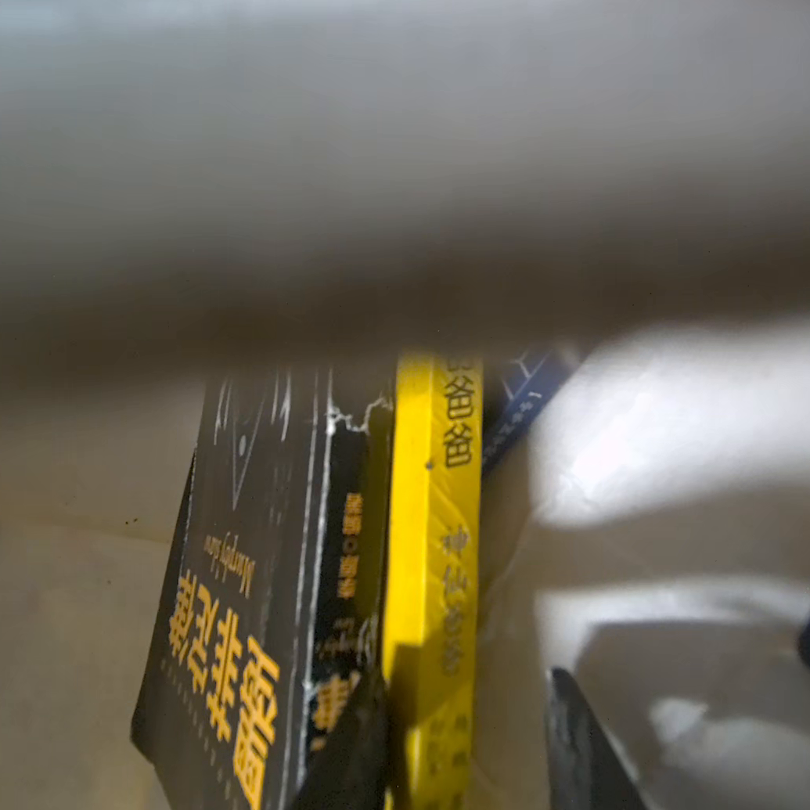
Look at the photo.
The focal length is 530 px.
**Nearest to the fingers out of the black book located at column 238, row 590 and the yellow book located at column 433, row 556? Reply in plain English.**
Among the black book located at column 238, row 590 and the yellow book located at column 433, row 556, the end effector's fingertips are closer to the yellow book.

